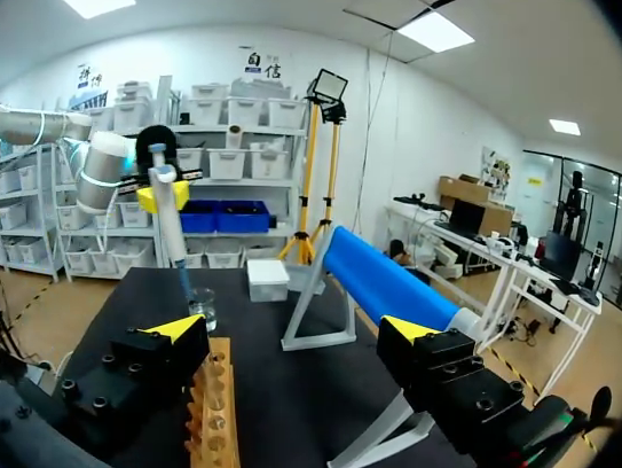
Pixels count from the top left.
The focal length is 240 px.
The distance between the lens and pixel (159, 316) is 1.6 feet.
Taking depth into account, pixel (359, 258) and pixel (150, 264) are 7.1 feet apart.
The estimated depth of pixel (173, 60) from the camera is 5.4 feet.
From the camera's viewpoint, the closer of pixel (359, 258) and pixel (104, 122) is pixel (359, 258).
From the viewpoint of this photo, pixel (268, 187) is 7.9 feet away.
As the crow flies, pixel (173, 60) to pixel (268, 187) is 5.7 feet.
